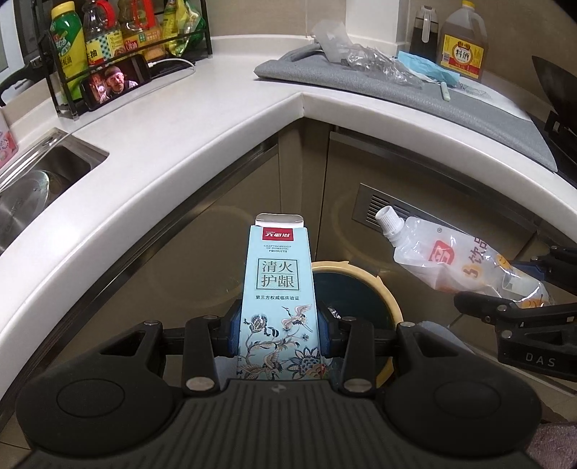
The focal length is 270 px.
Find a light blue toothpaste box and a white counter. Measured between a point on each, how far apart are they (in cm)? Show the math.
Light blue toothpaste box: pixel (280, 285), depth ~ 14.2 cm
White counter: pixel (202, 123), depth ~ 28.5 cm
Offset in the image plane ~ 18.5 cm
Depth offset = 28.5 - 14.2 = 14.3 cm
Straight-line distance = sqrt(offset in the image plane**2 + depth offset**2) = sqrt(18.5**2 + 14.3**2) = 23.4 cm
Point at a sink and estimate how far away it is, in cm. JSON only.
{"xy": [75, 157], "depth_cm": 28.4}
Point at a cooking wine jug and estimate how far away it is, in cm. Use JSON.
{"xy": [463, 51], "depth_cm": 44.2}
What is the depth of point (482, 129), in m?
0.270
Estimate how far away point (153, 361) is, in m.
0.072
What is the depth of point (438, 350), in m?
0.075
